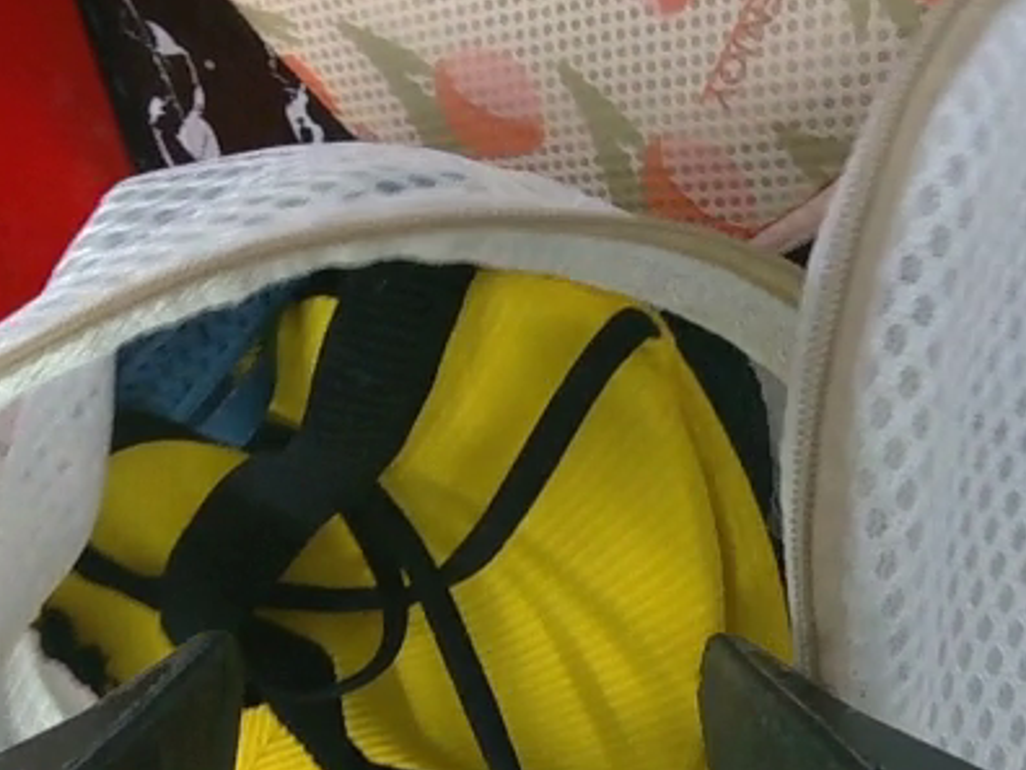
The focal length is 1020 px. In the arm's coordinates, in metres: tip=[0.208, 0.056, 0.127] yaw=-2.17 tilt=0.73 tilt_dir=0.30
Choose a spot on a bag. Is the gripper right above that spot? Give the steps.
Bag: pixel (677, 53)
Spot straight below the gripper: (562, 575)
Offset right in the image: about -0.018 m (measured in the arm's xy plane; from this camera angle, the point appears right of the landing spot)
Offset up in the image: about 0.080 m
Image right, in the arm's axes = (cos(yaw), sin(yaw)) = (cos(-2.17), sin(-2.17)) = (-0.564, -0.826)
Image up, in the arm's axes = (-sin(yaw), cos(yaw)) = (0.826, -0.564)
Move = offset right * image right + offset up * image up = -0.018 * (-0.564, -0.826) + 0.080 * (0.826, -0.564) = (0.076, -0.030) m
Goal = tip + move = (0.208, 0.056) + (0.076, -0.030) = (0.284, 0.026) m
Length of the move = sqrt(0.076^2 + (-0.030)^2) = 0.082 m
Lined up (within 0.02 m)? 0.082 >= 0.02, so no
